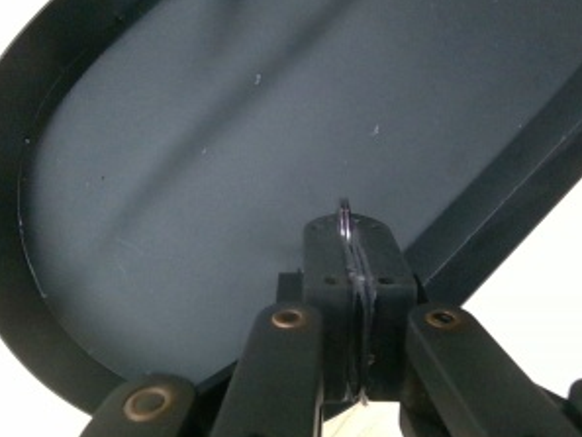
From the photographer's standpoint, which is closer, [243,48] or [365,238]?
[365,238]

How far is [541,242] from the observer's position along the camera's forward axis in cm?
16.8

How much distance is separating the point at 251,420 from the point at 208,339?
11.1 cm

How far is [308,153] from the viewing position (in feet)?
0.535

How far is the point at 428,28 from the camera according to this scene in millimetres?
169

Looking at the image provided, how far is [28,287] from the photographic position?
148 mm

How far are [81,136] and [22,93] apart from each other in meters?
0.022

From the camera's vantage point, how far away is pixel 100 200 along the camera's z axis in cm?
15.6

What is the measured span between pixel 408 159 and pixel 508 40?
6.6 centimetres

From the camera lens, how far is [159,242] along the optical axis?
0.517ft

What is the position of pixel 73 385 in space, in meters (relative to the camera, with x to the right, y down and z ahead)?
(-0.069, 0.053, 0.135)

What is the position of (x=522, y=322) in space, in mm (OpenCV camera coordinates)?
(93, 42, 167)

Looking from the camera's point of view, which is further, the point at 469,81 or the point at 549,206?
the point at 469,81

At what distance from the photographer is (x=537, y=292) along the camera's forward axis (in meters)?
0.167

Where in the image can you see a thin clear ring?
(347, 222)

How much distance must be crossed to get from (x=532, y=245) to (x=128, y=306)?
0.158 m

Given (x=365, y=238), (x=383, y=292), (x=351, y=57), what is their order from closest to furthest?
(x=383, y=292) → (x=365, y=238) → (x=351, y=57)

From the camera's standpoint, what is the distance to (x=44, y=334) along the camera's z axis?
0.466ft
